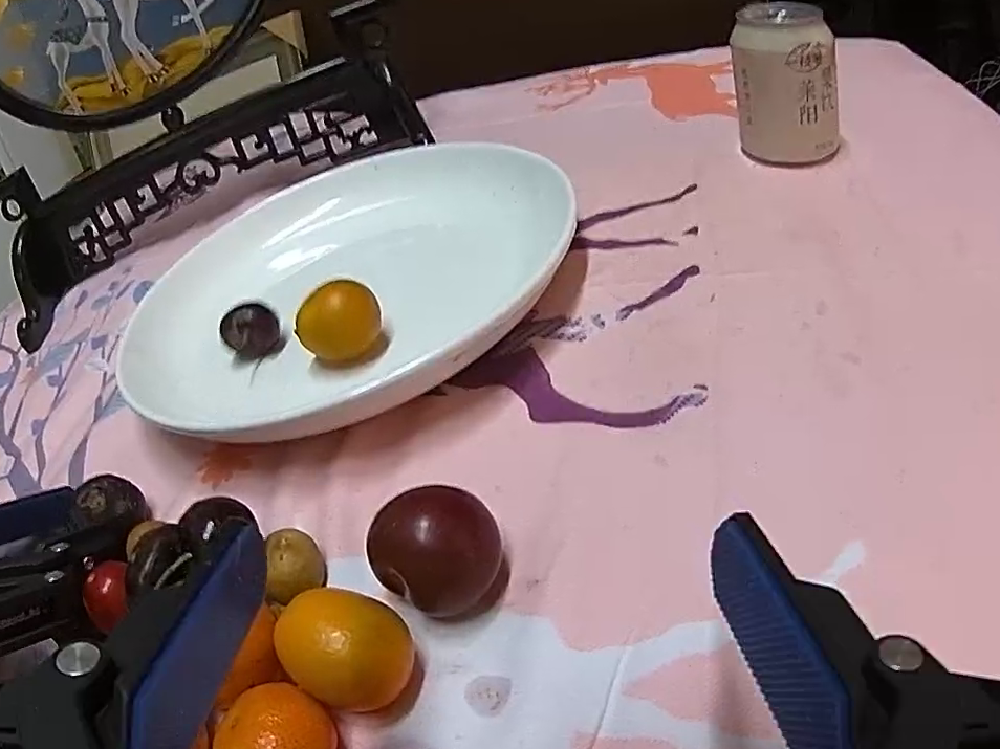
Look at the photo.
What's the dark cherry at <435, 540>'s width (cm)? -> I'd put it at 4.0 cm.
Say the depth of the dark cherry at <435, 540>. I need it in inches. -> I'd say 7.0 in.
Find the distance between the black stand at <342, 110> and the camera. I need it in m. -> About 0.495 m from the camera.
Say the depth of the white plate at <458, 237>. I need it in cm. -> It's about 36.4 cm away.
